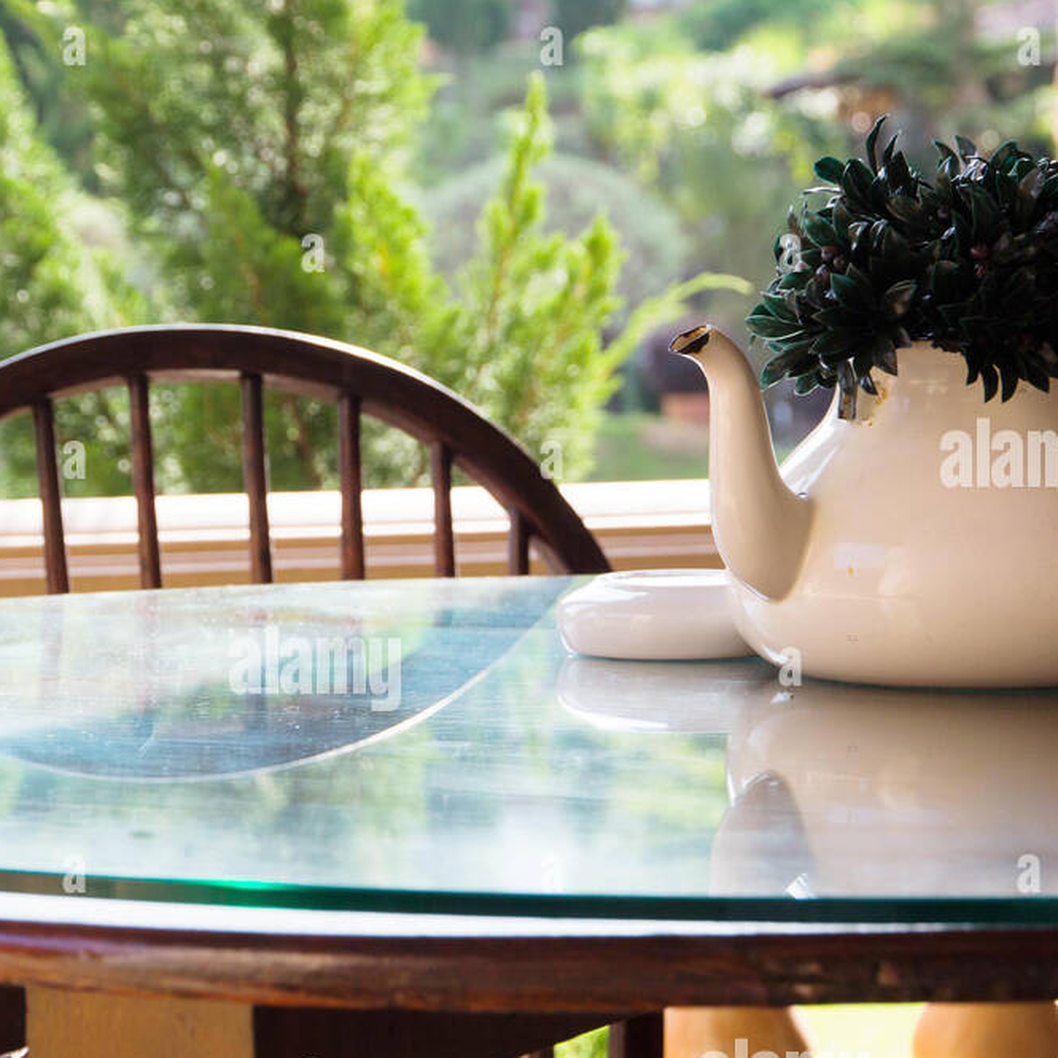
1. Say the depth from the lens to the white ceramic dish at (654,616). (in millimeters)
approximately 1721 mm
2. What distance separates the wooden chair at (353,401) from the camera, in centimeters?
approximately 220.2 cm
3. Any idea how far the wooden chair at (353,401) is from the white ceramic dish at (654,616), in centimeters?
approximately 52.3 cm
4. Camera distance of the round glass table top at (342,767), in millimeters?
approximately 1403 mm
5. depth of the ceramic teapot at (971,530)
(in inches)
approximately 61.5 in
